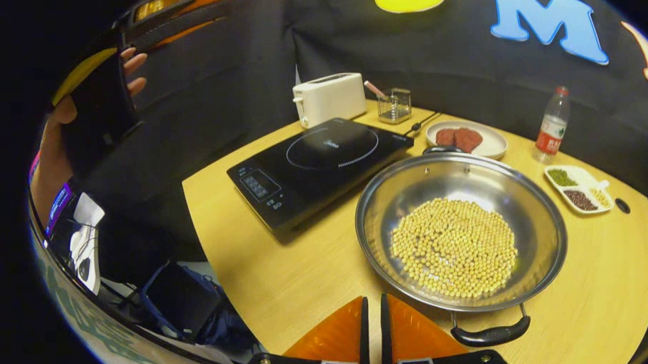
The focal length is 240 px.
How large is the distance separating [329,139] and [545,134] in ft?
1.65

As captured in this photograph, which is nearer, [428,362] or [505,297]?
[428,362]

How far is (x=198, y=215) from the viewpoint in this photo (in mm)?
432

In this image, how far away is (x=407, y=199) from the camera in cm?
31.8

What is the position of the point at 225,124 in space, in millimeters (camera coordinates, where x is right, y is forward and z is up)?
(-522, 1088, 346)

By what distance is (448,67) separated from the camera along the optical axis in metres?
0.55

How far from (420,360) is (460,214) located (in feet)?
0.93

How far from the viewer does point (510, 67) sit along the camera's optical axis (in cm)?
39.5

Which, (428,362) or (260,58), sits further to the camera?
(260,58)

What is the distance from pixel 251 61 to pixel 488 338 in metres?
1.23

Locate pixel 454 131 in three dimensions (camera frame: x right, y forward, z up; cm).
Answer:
(31.3, 49.1, 15.0)

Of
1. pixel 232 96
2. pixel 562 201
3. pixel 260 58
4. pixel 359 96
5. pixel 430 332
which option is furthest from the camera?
pixel 232 96

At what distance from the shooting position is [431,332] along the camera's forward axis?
79 mm

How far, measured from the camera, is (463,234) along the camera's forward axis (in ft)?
0.84

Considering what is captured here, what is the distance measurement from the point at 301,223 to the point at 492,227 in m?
0.29

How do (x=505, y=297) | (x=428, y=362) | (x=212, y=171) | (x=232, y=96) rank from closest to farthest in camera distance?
(x=428, y=362), (x=505, y=297), (x=212, y=171), (x=232, y=96)

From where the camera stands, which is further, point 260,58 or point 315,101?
point 260,58

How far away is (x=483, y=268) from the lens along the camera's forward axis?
0.21m

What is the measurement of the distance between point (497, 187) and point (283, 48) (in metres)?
1.00

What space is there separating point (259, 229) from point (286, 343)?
0.21 metres

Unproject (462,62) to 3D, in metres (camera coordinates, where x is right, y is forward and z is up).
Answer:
(0.382, 0.508, 0.426)

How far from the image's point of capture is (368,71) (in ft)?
2.52

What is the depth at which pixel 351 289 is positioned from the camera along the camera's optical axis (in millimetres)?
243
